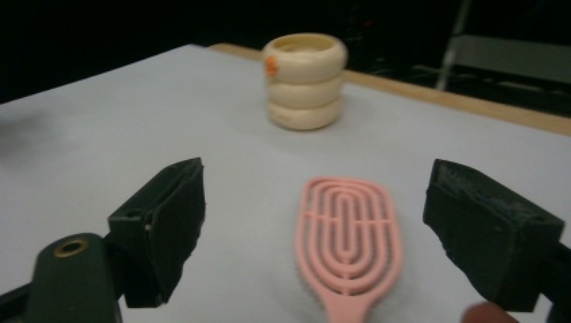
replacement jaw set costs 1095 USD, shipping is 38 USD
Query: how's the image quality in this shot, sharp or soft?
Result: The image is a bit soft and grainy, with the background blurred.
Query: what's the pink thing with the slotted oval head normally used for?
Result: It looks like a hairbrush, used for brushing or detangling hair.
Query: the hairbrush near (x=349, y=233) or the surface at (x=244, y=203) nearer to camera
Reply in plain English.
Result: When the hairbrush near (x=349, y=233) and the surface at (x=244, y=203) are compared by distance to the camera, the closer is the hairbrush near (x=349, y=233).
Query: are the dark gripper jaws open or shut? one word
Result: Open
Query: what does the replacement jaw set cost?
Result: The replacement jaw set costs 1095 USD.
